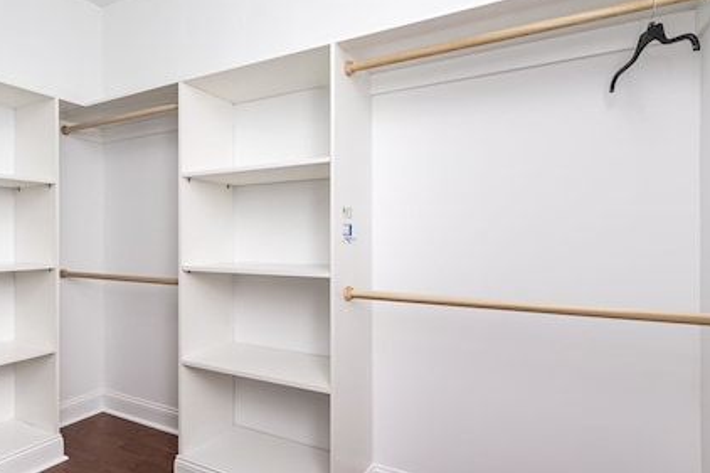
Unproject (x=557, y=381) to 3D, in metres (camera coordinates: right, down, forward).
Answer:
(0.74, 0.55, 1.78)

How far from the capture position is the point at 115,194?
2.74m

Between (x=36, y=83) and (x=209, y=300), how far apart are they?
68.6 inches

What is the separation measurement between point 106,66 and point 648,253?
319 cm

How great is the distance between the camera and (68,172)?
8.37 feet

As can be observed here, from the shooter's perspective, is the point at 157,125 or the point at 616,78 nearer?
the point at 616,78

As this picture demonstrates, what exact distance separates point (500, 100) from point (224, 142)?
134 cm

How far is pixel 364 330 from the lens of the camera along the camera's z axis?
1.96 meters

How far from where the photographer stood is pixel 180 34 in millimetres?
2535

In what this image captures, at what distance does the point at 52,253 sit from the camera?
6.87 ft

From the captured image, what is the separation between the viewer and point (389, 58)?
171cm

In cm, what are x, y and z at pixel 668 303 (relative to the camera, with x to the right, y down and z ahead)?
(103, 23, 165)

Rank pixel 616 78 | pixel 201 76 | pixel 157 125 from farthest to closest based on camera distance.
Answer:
pixel 157 125, pixel 201 76, pixel 616 78

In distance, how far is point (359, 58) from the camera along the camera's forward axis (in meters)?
1.92

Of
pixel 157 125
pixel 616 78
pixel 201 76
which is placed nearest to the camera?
pixel 616 78

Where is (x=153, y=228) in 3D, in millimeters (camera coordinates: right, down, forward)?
(-1294, -54, 2605)

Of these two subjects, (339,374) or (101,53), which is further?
(101,53)

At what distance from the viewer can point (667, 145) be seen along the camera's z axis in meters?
1.66

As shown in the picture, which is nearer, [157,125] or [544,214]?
[544,214]

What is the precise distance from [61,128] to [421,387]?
254 cm

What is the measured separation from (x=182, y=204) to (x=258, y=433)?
1.28 metres

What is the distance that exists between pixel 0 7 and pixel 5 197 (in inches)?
42.8

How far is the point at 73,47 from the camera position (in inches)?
103
